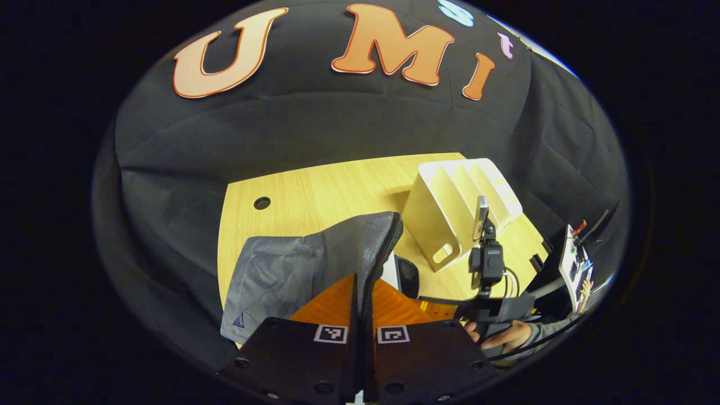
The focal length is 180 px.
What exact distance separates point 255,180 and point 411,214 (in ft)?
1.798

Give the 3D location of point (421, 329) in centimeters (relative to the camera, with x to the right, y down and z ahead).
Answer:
(2.9, 6.5, 6.0)

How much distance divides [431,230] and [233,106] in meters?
0.636

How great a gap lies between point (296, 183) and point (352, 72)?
442 millimetres

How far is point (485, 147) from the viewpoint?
0.892 meters

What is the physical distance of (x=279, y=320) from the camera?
2.56 inches

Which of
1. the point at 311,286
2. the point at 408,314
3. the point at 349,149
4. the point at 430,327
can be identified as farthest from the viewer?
the point at 349,149

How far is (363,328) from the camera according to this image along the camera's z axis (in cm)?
7.2

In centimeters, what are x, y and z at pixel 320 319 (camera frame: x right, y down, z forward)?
(-2.0, 6.9, 7.7)

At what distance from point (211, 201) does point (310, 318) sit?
29.49 inches

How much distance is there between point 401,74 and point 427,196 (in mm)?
429

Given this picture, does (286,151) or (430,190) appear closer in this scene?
(430,190)

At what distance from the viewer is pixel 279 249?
15.04 inches

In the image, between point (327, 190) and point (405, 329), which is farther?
point (327, 190)

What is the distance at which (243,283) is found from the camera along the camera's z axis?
303 mm

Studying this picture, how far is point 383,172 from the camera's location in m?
0.671

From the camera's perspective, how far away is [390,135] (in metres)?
0.630

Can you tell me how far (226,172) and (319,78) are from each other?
0.461 metres

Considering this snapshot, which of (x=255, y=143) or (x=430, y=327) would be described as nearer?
(x=430, y=327)

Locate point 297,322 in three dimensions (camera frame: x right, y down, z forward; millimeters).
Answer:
(-29, 64, 67)

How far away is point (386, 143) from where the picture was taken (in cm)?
66.1

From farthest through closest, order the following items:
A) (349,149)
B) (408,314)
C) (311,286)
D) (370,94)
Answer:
(349,149)
(370,94)
(311,286)
(408,314)

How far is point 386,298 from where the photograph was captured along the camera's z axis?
10.1cm
